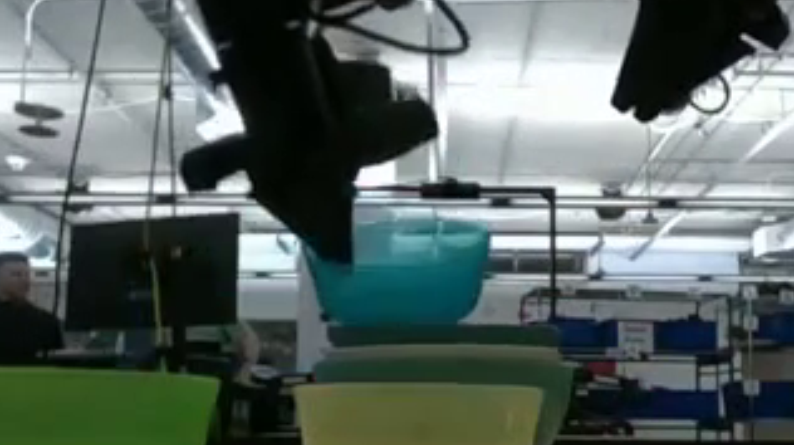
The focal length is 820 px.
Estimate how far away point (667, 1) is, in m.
0.450
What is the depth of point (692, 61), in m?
0.494
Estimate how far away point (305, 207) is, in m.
0.507
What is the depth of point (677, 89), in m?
0.497
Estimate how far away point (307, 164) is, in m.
0.509
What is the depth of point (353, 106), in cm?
51.6
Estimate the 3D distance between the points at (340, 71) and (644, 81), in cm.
18.5
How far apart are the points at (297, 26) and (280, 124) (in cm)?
5.7
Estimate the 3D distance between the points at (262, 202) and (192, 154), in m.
0.066
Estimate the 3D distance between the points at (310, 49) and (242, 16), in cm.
4.5
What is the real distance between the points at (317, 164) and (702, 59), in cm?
24.0
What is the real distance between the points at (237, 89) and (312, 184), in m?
0.071
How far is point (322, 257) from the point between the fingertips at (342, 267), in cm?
1.6
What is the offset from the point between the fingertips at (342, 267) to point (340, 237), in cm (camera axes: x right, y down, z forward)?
0.1, -1.8, -1.9
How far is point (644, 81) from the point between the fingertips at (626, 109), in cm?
3.3
